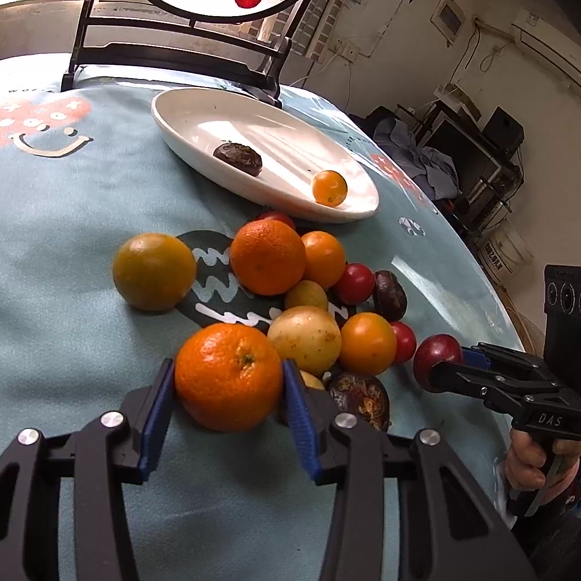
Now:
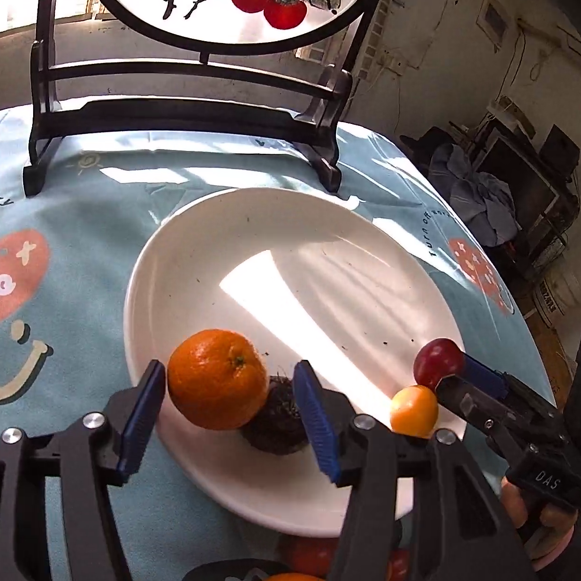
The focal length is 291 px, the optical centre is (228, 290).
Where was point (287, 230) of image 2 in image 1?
[240, 116]
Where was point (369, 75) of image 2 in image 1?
[321, 58]
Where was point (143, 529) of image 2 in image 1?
[147, 207]
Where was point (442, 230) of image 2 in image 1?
[364, 148]
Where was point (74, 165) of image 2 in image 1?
[96, 80]
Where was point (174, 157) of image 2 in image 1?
[164, 83]
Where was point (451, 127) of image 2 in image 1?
[398, 109]
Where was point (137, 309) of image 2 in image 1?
[157, 108]
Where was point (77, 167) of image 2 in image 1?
[99, 81]
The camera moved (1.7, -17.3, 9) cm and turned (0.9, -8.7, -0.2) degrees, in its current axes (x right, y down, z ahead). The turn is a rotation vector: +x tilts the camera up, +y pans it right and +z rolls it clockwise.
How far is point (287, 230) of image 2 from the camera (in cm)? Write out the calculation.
In image 1: (240, 116)
Lens distortion: too large to triangulate
Depth by eye: about 24.3 cm
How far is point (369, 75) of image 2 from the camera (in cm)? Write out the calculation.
In image 1: (321, 58)
Lens distortion: too large to triangulate
Depth by eye: about 64.4 cm
